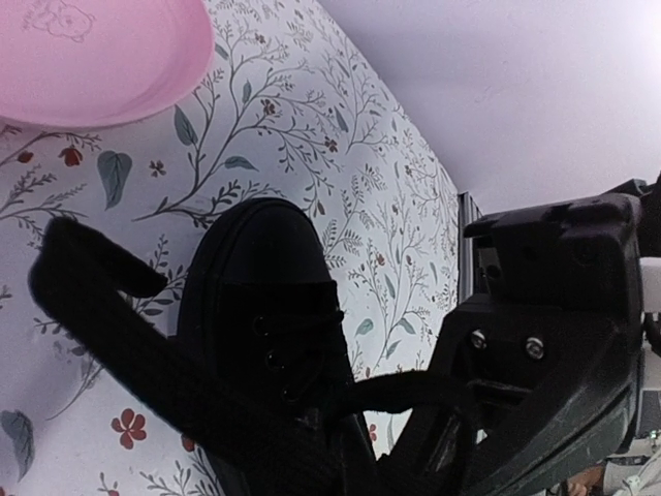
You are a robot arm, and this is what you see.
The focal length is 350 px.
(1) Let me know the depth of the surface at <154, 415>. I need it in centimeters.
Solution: 13.2
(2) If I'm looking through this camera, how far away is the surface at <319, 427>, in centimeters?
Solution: 7.9
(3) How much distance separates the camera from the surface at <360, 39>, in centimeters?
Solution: 50.4
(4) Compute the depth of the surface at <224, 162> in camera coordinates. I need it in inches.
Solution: 8.5
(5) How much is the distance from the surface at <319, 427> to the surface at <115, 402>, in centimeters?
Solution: 10.0
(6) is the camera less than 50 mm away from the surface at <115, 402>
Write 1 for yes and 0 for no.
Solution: 0
